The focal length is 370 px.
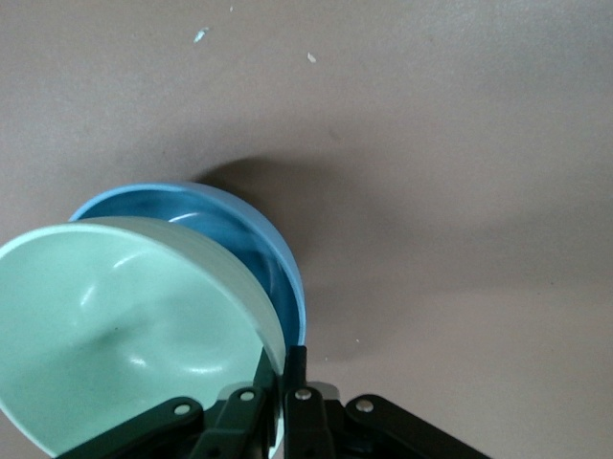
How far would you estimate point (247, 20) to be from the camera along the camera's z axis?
0.178 metres

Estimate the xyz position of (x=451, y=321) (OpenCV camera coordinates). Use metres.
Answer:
(0.085, 0.054, 0.219)

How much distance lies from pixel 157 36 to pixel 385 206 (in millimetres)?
147

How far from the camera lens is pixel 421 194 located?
7.68 inches

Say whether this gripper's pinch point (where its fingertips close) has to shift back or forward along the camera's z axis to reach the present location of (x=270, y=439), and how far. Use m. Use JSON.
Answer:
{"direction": "back", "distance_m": 0.034}

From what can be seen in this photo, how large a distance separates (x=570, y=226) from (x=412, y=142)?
0.302 feet

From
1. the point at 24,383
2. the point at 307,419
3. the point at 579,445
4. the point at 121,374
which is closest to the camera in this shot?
the point at 307,419

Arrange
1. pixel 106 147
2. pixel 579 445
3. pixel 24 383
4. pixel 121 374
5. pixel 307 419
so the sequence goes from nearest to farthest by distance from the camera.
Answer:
1. pixel 307 419
2. pixel 24 383
3. pixel 121 374
4. pixel 106 147
5. pixel 579 445

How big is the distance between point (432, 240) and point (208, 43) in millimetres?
156

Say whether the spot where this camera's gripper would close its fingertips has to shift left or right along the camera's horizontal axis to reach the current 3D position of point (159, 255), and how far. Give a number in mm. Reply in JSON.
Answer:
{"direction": "left", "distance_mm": 59}

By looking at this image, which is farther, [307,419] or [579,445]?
[579,445]

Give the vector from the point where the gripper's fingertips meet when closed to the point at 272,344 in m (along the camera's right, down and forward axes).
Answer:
(-0.003, -0.018, -0.028)

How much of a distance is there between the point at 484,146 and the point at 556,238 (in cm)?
6.4

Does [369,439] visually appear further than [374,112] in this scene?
No

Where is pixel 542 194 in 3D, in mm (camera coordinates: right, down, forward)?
(118, -18, 185)

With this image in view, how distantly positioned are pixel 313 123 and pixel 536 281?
0.487 ft

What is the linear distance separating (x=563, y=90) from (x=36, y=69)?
10.67 inches

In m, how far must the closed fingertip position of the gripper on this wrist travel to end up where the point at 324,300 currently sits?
0.069

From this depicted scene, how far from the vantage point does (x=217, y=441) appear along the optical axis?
0.292 feet

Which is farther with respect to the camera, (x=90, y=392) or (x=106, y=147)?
(x=106, y=147)

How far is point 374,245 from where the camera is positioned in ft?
0.687

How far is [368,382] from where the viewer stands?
0.804 feet

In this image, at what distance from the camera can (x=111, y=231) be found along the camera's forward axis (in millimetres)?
123

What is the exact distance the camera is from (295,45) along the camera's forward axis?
17.9cm

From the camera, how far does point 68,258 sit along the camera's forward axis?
0.154 meters

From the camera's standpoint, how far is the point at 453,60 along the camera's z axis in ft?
0.558

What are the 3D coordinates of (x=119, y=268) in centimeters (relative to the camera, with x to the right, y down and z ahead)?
(-8.9, 1.7, 17.2)
